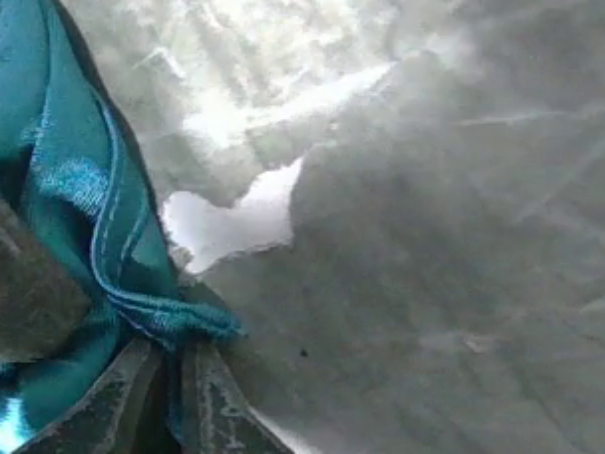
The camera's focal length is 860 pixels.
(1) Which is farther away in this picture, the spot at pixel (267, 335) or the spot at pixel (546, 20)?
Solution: The spot at pixel (267, 335).
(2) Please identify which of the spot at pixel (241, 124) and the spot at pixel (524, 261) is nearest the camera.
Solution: The spot at pixel (524, 261).
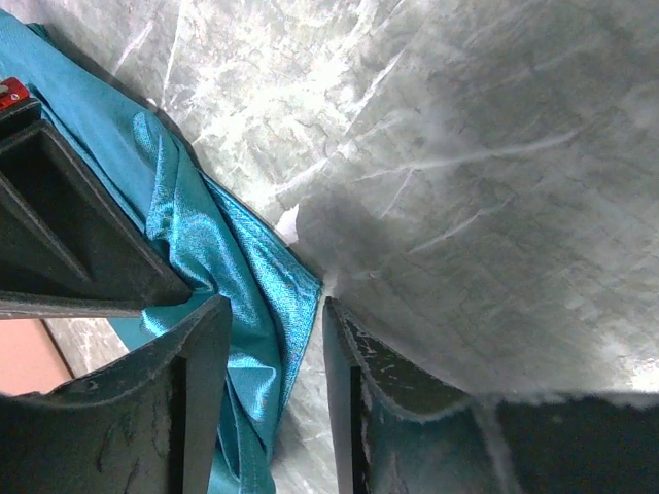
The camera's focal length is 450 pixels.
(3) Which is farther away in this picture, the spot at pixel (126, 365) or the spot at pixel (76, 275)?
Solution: The spot at pixel (76, 275).
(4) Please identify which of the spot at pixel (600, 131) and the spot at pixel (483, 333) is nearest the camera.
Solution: The spot at pixel (600, 131).
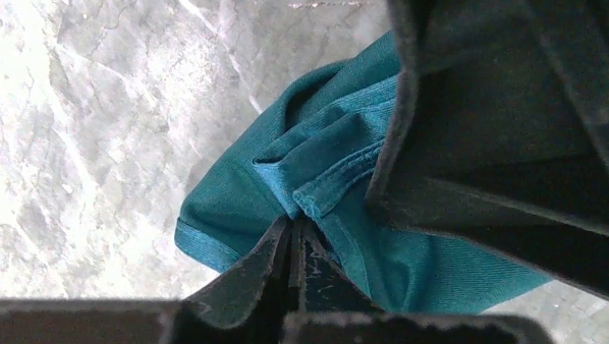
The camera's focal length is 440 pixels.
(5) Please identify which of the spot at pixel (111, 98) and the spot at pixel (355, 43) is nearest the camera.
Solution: The spot at pixel (355, 43).
